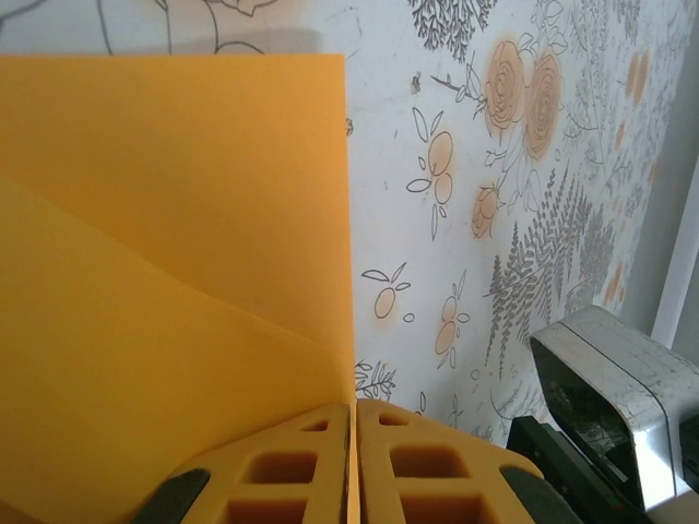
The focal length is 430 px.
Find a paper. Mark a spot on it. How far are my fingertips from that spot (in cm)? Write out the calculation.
Where the fingertips would meet: pixel (353, 422), depth ≈ 9.3 cm
Paper: pixel (174, 274), depth ≈ 6.0 cm
Ahead = object depth − fingertip depth = 6.0 − 9.3 = -3.3 cm
Right of the fingertips ≈ -2.6 cm
Down from the fingertips ≈ -3.3 cm
Total distance = √(ahead² + right² + down²) = √((-3.3)² + (-2.6)² + (-3.3)²) = 5.3 cm
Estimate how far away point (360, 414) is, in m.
0.08
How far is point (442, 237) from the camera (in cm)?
12.5
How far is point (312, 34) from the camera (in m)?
0.07
